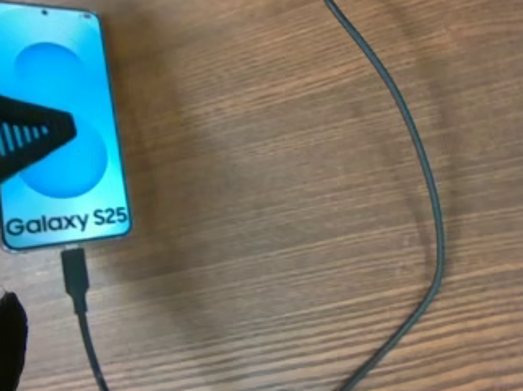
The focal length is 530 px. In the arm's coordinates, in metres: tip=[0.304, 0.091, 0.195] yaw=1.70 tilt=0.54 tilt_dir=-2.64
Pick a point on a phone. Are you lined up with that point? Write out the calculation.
Phone: at (62, 202)
Where the gripper would land: (359, 223)
Error right in the picture ≈ -0.157 m
Error up in the picture ≈ 0.010 m
Picture right, in the arm's axes = (cos(yaw), sin(yaw)) = (cos(1.70), sin(1.70)) = (-0.129, 0.992)
Picture up, in the arm's axes = (-sin(yaw), cos(yaw)) = (-0.992, -0.129)
Move = error right × picture right + error up × picture up = -0.157 × (-0.129, 0.992) + 0.010 × (-0.992, -0.129) = (0.010, -0.157) m
Target = tip + move = (0.304, 0.091) + (0.010, -0.157) = (0.314, -0.066) m
Length of the move = √(0.010² + (-0.157)²) = 0.157 m
Lined up (within 0.02 m)? 0.157 ≥ 0.02, so no
